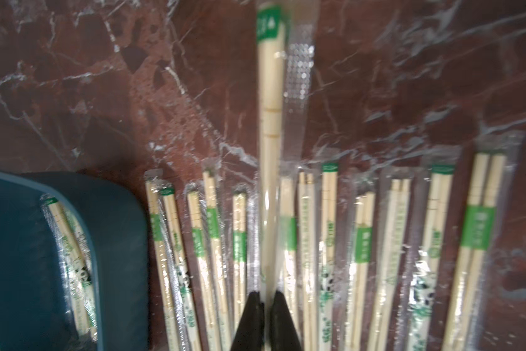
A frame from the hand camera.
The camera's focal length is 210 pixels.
the green label at 479,215 real-world length:
2.7 cm.
